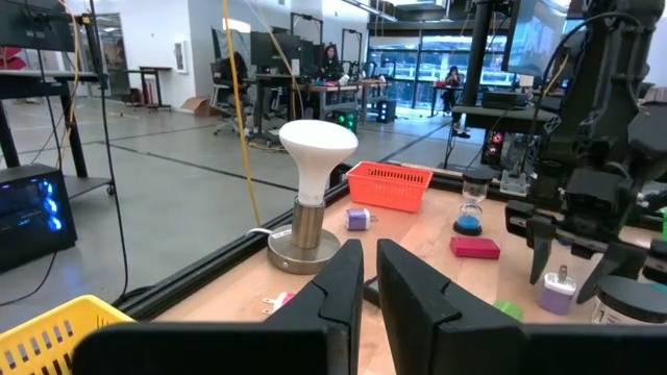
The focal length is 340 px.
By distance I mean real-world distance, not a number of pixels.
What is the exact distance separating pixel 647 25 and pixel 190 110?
6.215 m

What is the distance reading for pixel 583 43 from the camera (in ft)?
1.834

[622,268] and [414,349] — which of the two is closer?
[414,349]

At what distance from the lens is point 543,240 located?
40.6cm

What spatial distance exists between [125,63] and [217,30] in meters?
1.683

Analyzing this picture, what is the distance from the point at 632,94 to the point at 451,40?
4848 millimetres

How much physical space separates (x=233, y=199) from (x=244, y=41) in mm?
2863

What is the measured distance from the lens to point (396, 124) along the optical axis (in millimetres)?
4846

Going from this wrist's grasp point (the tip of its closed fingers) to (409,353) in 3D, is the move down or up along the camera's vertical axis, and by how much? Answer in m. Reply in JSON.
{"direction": "down", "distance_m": 0.017}

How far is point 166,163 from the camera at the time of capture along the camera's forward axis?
3465 mm

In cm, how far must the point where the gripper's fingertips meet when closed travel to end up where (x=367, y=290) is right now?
28.4

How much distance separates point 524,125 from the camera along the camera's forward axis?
0.993 metres

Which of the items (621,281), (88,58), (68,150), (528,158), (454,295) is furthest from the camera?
(68,150)

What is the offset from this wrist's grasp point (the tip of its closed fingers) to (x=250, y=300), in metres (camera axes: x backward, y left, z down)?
(-0.259, 0.104, 0.100)

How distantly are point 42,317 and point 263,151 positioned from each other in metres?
3.987

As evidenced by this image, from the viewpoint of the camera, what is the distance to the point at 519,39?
0.947m

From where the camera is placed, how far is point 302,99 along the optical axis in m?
4.282

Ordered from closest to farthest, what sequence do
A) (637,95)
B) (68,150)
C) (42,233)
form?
(637,95)
(42,233)
(68,150)

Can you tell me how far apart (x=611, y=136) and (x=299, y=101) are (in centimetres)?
406.5

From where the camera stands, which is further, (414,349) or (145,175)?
(145,175)

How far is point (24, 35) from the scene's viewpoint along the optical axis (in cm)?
204.8

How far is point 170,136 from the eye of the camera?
457.5 cm

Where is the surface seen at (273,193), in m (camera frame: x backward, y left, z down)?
(-2.835, 0.524, 0.013)

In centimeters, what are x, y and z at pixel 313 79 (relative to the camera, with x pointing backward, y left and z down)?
(-423.4, 28.8, -140.6)

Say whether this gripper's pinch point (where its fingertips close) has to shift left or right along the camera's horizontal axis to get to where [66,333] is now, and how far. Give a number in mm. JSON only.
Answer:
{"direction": "left", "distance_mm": 225}

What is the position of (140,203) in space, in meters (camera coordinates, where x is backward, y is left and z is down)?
(-2.509, 1.465, 0.089)

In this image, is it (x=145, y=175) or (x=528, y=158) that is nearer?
(x=528, y=158)
